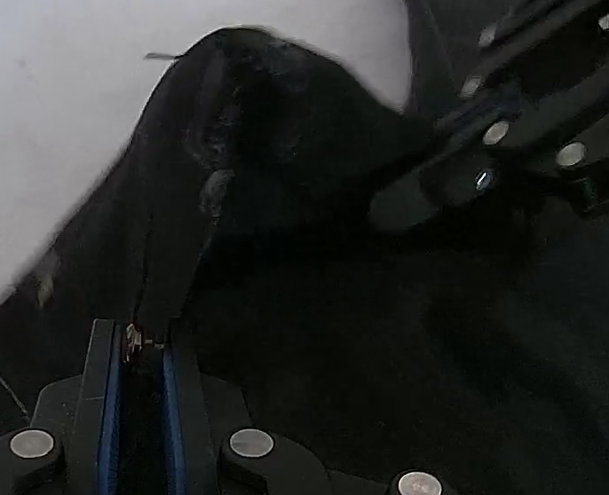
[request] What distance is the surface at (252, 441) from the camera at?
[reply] 0.084 meters
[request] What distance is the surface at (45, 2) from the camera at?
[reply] 0.448 meters
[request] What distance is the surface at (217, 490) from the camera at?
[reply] 0.077 meters
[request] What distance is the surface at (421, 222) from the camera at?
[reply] 0.167 meters
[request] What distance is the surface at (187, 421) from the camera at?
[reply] 0.090 meters
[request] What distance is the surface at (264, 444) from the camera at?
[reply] 0.084 meters
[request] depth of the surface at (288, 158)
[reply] 0.166 meters
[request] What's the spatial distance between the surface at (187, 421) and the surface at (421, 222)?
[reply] 0.102 meters
